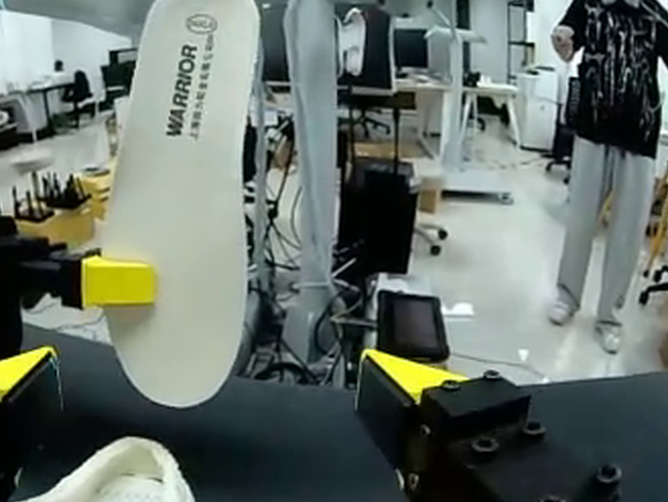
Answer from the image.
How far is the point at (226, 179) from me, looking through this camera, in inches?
8.4 inches

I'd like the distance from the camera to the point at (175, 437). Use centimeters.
30.7 centimeters

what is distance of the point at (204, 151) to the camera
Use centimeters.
21.2 centimeters

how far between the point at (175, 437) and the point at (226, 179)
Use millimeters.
222 millimeters

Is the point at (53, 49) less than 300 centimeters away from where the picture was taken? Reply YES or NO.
NO

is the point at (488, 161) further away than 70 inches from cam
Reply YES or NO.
YES

